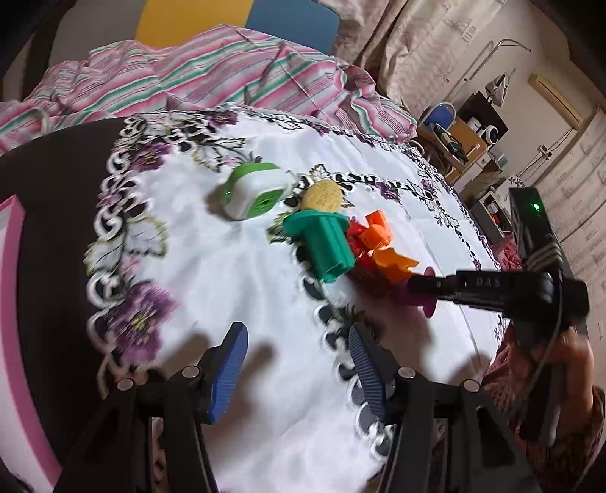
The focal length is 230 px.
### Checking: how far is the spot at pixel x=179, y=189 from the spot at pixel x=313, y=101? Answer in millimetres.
I get 432 millimetres.

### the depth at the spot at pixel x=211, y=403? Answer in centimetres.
It's roughly 6.5 centimetres from the lens.

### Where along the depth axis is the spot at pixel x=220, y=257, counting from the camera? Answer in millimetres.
It's roughly 185 millimetres from the lens.

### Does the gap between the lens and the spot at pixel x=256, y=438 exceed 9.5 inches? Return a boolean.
false

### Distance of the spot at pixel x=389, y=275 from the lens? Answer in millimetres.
Depth: 227 millimetres.

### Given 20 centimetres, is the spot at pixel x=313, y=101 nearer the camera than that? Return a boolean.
false

